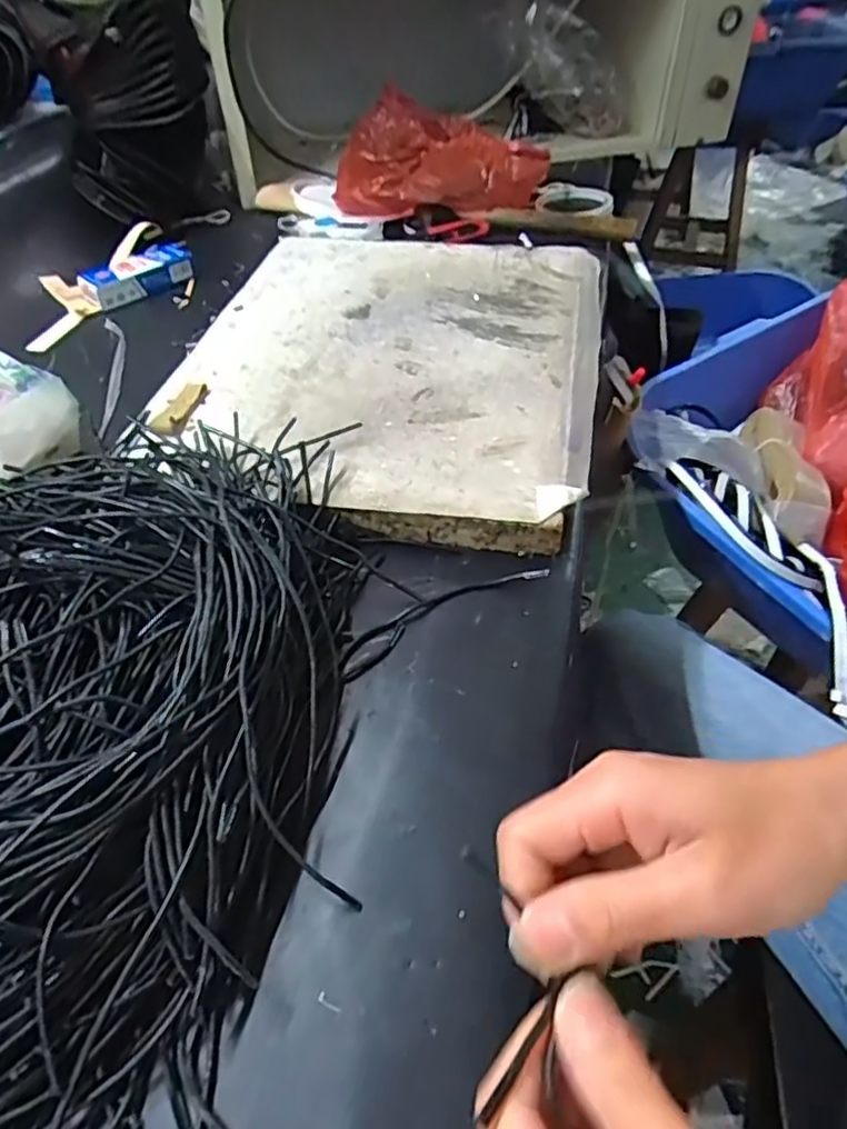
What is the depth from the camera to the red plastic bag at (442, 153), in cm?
81.6
